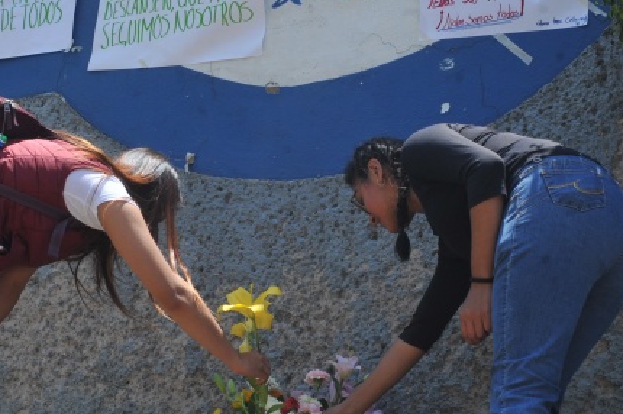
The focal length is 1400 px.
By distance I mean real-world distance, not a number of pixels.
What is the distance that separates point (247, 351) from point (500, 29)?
53.7 inches

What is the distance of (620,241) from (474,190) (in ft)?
1.26

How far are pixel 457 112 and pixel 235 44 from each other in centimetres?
99

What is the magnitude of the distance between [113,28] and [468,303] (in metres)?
2.55

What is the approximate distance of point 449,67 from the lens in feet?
15.5

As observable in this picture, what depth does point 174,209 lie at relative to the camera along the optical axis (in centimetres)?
395

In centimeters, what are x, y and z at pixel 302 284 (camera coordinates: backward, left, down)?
(-474, 3, 26)

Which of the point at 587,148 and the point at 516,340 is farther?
the point at 587,148

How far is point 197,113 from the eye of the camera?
206 inches

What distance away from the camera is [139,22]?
17.9 feet

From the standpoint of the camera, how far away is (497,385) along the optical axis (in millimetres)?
3309

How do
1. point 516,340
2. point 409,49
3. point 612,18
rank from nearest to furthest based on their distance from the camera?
point 516,340 → point 612,18 → point 409,49

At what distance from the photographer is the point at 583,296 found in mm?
3342

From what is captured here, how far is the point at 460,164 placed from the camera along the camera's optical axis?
3.42m

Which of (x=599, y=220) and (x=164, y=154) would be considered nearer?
(x=599, y=220)

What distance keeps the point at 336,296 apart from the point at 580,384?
90 centimetres

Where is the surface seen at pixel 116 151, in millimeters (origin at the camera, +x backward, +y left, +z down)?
(-5349, 746, -214)

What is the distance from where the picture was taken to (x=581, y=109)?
14.5 feet

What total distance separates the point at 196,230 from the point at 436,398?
3.84 feet

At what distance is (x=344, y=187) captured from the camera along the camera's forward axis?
4.79 m

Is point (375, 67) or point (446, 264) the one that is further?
point (375, 67)

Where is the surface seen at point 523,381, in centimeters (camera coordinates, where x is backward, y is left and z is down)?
(-327, -49, 41)

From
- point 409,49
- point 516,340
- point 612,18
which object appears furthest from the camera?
point 409,49
